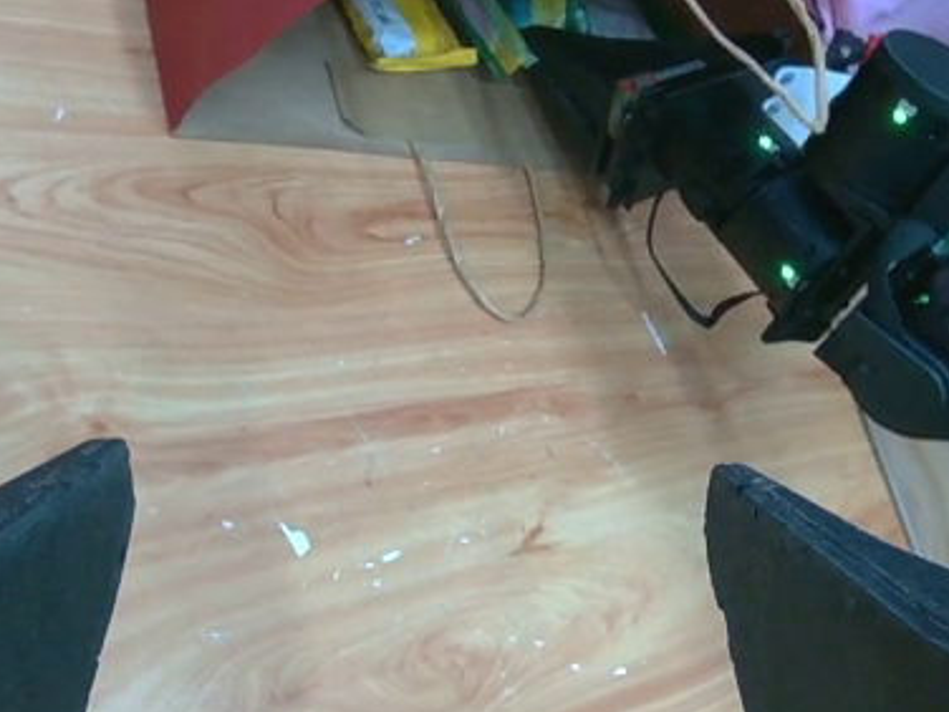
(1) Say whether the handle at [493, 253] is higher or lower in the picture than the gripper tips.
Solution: higher
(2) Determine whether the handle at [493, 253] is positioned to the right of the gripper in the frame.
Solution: yes
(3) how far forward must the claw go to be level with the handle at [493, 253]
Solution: 27.4 cm
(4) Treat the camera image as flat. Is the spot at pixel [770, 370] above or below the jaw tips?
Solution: above
